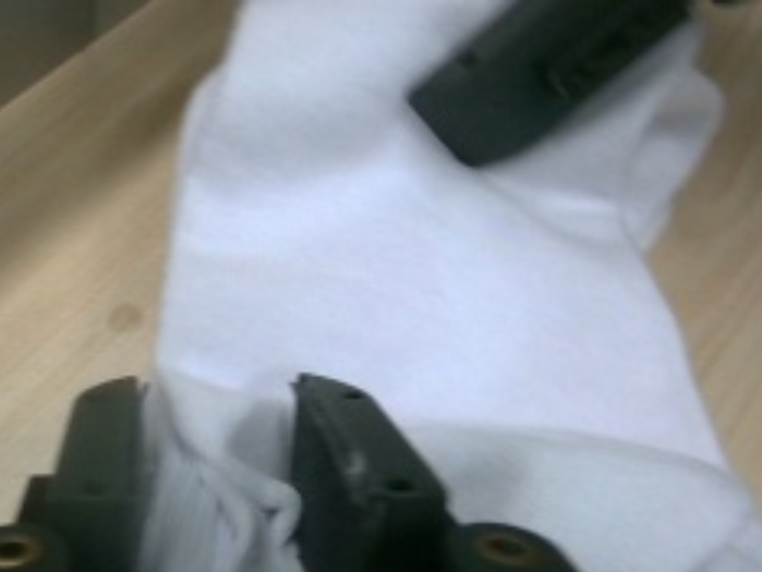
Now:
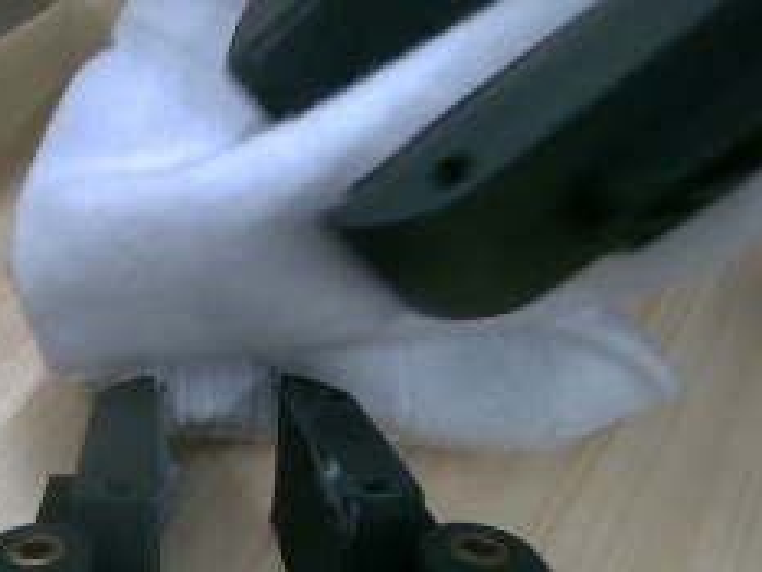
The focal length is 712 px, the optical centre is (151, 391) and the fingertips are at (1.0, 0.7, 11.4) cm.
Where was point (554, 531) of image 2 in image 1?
[703, 377]
